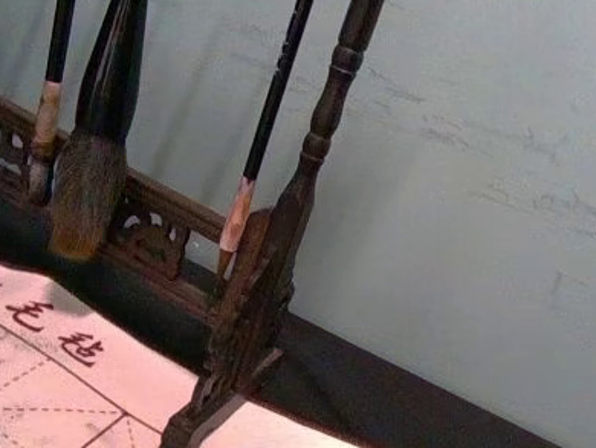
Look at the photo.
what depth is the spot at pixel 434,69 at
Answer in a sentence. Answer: The picture puts the spot at pixel 434,69 at a depth of 14.7 in.
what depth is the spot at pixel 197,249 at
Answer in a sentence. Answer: The picture puts the spot at pixel 197,249 at a depth of 17.4 in.
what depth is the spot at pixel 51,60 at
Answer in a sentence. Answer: The picture puts the spot at pixel 51,60 at a depth of 12.6 in.
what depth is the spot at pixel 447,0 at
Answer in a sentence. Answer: The picture puts the spot at pixel 447,0 at a depth of 14.3 in.
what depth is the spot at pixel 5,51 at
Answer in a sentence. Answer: The picture puts the spot at pixel 5,51 at a depth of 19.8 in.
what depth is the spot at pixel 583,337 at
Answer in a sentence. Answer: The picture puts the spot at pixel 583,337 at a depth of 14.8 in.
